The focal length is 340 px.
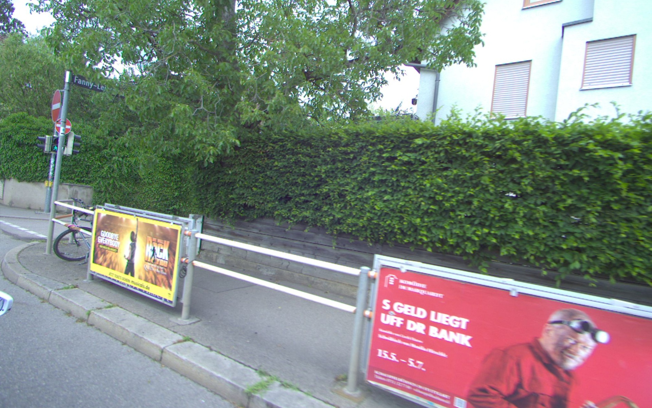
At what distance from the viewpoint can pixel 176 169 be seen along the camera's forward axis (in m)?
16.6

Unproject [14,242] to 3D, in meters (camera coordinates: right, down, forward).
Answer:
(-6.84, 0.63, 7.32)

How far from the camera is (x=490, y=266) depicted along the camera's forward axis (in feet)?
14.9

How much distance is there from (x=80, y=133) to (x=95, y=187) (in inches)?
86.0

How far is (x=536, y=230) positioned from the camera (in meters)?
4.07

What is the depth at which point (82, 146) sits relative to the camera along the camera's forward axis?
13692mm

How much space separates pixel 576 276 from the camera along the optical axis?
4.11 m

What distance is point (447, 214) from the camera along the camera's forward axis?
4559mm

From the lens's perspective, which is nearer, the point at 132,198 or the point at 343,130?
the point at 343,130

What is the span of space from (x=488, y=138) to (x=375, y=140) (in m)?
1.55

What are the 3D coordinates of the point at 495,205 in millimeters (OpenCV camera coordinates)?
(2122, -98, 4232)

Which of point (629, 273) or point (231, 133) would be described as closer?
point (629, 273)

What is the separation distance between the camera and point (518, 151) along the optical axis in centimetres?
417

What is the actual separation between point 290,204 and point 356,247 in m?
1.33

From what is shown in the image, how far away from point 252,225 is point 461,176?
3958 millimetres

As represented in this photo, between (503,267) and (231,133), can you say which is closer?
(503,267)

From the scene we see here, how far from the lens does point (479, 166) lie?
4.36 meters

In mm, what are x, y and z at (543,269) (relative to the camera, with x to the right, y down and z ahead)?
(2755, 691, 4274)

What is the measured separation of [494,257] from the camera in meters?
4.53

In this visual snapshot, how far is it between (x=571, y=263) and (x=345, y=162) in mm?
3198

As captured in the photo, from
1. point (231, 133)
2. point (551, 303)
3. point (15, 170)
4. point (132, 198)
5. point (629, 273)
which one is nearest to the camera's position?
point (629, 273)

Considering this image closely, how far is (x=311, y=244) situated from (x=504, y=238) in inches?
121

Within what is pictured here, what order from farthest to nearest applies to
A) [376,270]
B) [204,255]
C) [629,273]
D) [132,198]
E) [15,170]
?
[132,198]
[15,170]
[204,255]
[376,270]
[629,273]
